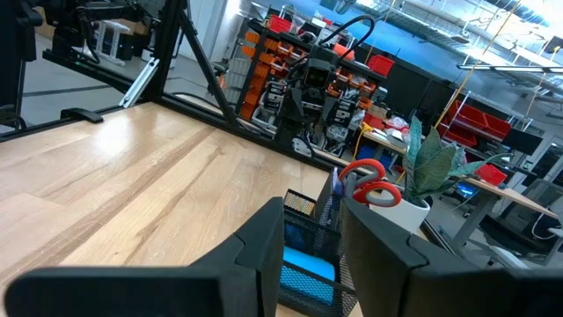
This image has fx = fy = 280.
fingertips → the scissors = 10 inches
